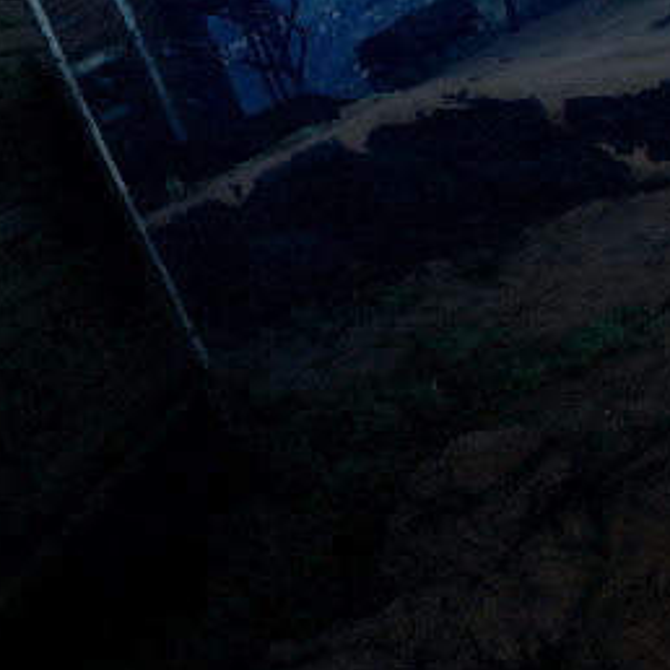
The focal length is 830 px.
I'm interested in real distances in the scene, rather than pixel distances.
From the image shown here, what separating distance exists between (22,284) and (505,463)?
12.6 ft

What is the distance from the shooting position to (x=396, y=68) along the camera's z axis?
25.7m

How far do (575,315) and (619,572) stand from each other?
4.62m

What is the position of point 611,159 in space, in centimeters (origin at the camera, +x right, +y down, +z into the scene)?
(369, -219, 1262)

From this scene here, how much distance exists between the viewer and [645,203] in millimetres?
11696

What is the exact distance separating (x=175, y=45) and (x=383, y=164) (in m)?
10.7

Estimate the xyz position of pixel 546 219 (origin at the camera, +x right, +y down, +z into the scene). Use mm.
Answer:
(2828, -1404, 12394)

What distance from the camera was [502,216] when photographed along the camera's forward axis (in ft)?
42.0

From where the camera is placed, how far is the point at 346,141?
1485cm

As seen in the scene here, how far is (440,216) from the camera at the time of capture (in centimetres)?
1325

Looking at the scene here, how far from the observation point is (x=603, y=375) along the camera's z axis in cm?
716

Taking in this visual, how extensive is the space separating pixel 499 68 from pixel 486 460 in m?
15.2

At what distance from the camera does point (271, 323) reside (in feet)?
44.7

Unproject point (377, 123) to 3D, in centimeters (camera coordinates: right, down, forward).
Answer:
(60, -324, 1483)

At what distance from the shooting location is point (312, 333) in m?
12.9

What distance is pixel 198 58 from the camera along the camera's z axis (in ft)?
80.3
